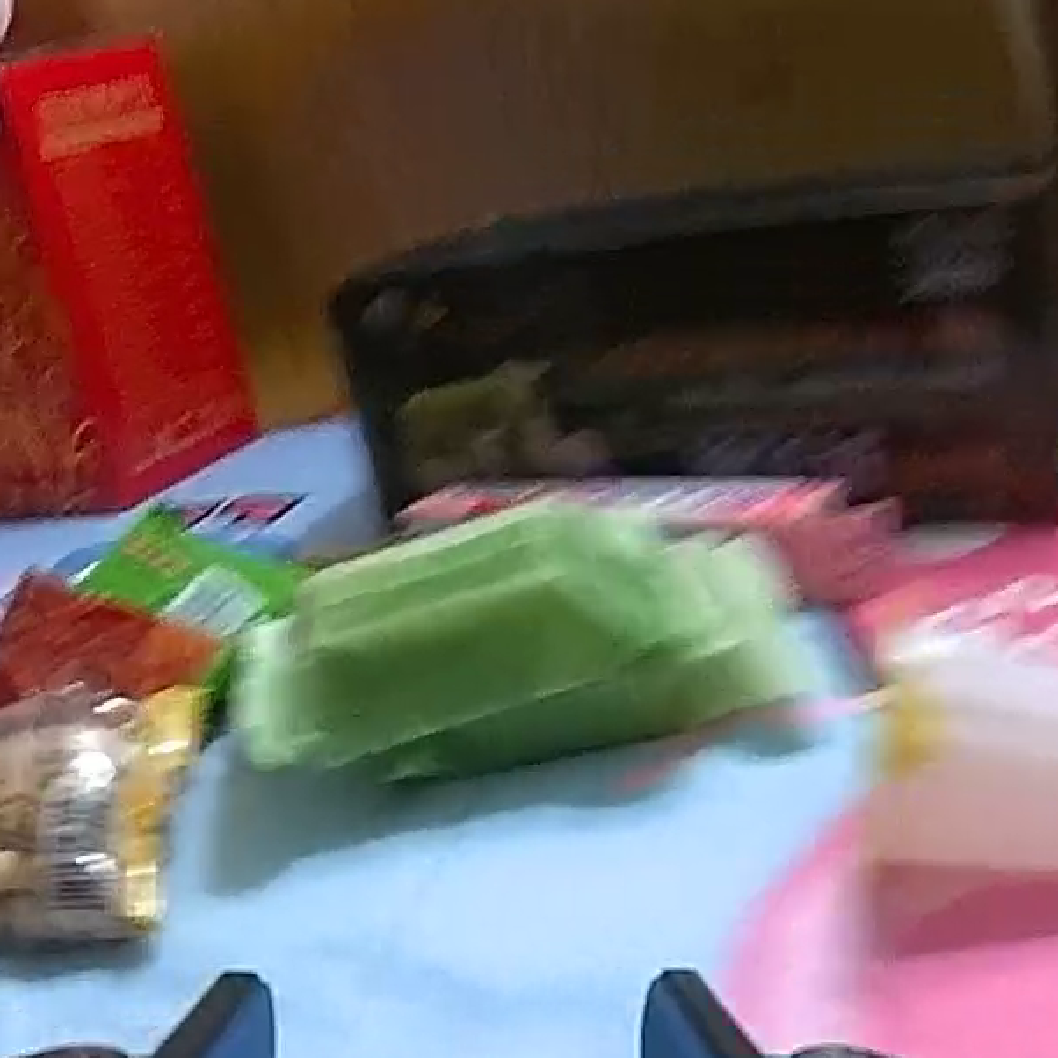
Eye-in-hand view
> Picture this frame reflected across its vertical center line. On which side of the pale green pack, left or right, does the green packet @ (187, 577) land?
right
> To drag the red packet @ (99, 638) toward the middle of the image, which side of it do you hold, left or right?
right
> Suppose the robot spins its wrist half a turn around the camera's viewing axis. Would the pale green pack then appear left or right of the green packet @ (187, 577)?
left
